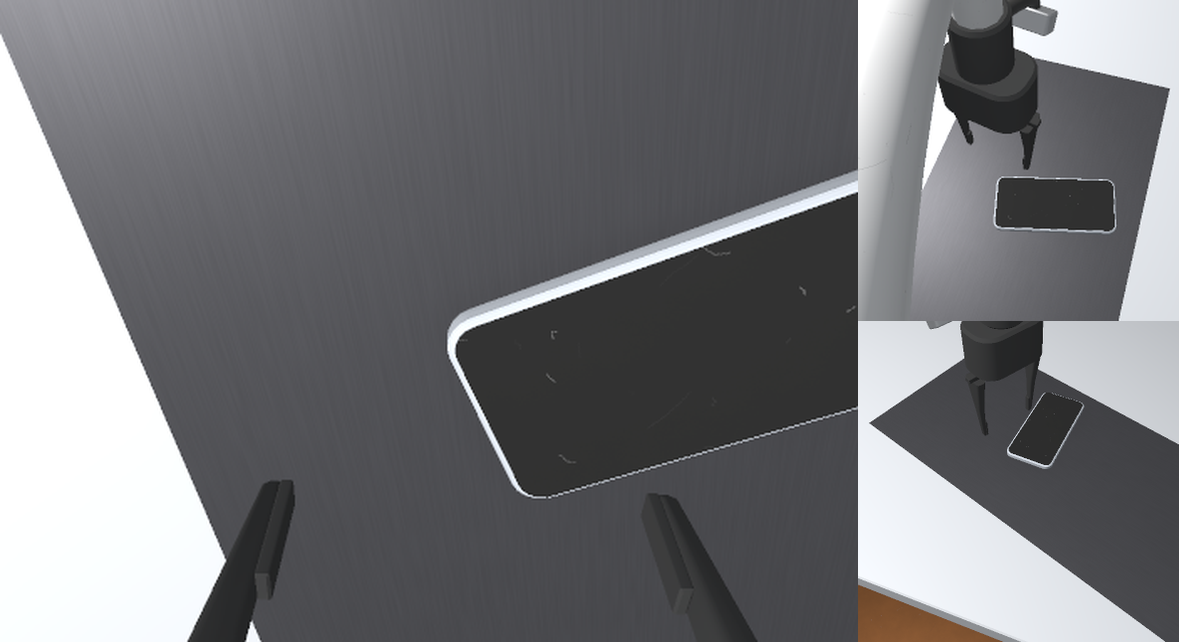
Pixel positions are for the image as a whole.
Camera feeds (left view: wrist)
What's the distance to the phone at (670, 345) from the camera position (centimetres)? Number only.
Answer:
19.1
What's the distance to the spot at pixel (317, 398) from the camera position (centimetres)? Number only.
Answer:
21.2
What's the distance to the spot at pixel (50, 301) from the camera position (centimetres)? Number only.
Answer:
19.6
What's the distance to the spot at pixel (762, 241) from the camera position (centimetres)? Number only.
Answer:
17.4
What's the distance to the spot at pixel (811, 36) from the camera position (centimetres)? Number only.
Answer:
15.7
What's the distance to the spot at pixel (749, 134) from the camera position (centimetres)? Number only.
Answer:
16.9
